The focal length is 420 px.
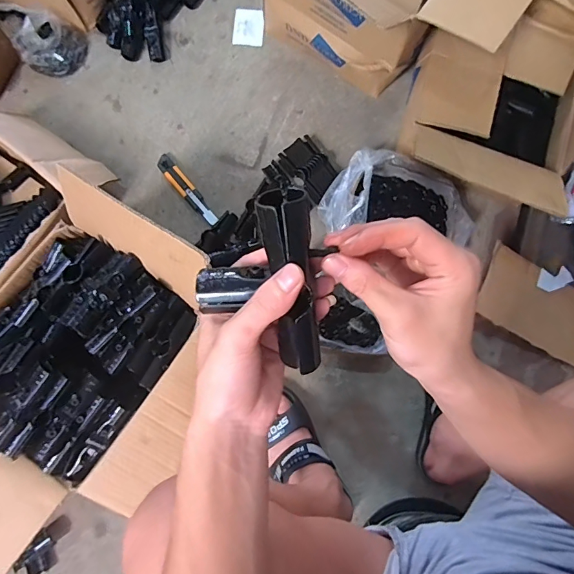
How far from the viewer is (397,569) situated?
472mm

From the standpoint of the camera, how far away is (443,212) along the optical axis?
2.629ft

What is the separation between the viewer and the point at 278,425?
2.360ft

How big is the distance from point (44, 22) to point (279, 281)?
983 millimetres

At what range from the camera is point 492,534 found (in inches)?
19.72

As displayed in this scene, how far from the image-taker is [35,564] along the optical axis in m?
0.70

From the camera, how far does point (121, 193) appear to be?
2.820ft

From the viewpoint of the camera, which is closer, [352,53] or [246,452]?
[246,452]

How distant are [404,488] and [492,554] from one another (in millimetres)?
288

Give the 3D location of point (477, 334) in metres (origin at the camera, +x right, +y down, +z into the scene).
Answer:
(0.373, 0.092, 0.823)

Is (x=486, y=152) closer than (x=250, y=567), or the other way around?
(x=250, y=567)

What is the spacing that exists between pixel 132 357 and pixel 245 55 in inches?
27.49

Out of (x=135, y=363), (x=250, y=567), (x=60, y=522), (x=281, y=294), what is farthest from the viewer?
(x=60, y=522)

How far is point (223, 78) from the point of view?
918 millimetres

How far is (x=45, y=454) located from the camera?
603mm

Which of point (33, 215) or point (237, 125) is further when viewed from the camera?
point (237, 125)

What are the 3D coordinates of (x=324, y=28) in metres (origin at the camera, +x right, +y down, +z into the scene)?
(0.072, -0.497, 0.798)

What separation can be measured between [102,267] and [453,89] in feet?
2.27

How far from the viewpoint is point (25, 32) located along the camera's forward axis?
861mm

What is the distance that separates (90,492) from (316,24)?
896mm

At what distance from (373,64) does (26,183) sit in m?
0.71

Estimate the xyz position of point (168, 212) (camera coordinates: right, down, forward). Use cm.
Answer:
(-23.8, -15.2, 85.2)

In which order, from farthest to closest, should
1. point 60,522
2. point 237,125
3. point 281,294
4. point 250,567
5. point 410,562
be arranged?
point 237,125
point 60,522
point 410,562
point 250,567
point 281,294
